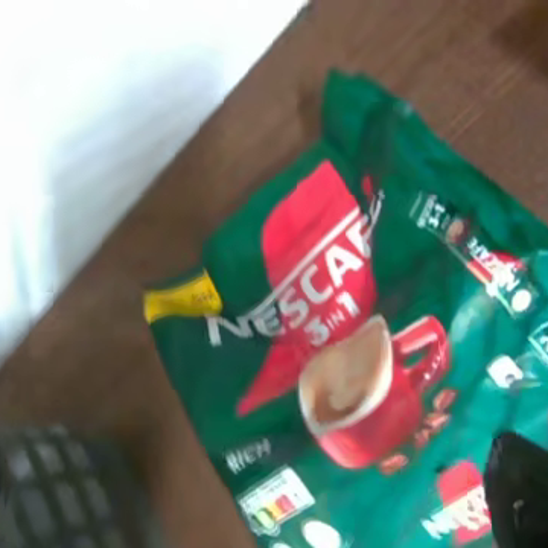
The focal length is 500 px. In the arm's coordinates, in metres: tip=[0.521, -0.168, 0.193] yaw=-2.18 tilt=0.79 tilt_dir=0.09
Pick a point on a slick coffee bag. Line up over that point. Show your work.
Slick coffee bag: at (372, 398)
Spot straight below the gripper: (407, 400)
Error right in the picture ≈ -0.014 m
Error up in the picture ≈ 0.000 m
Picture right, in the arm's axes = (cos(yaw), sin(yaw)) = (cos(-2.18), sin(-2.18)) = (-0.572, -0.820)
Picture up, in the arm's axes = (-sin(yaw), cos(yaw)) = (0.820, -0.572)
Move = error right * picture right + error up * picture up = -0.014 * (-0.572, -0.820) + 0.000 * (0.820, -0.572) = (0.008, 0.011) m
Goal = tip + move = (0.521, -0.168) + (0.008, 0.011) = (0.529, -0.157) m
Length of the move = sqrt(0.008^2 + 0.011^2) = 0.014 m
Lined up before the move (within 0.02 m)? 0.014 < 0.02, so yes
